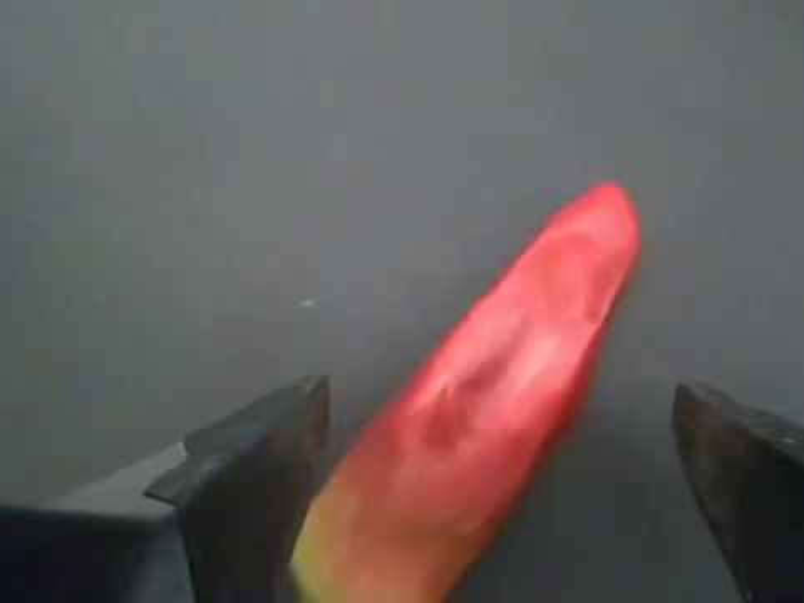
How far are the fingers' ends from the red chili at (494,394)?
1.0 centimetres.

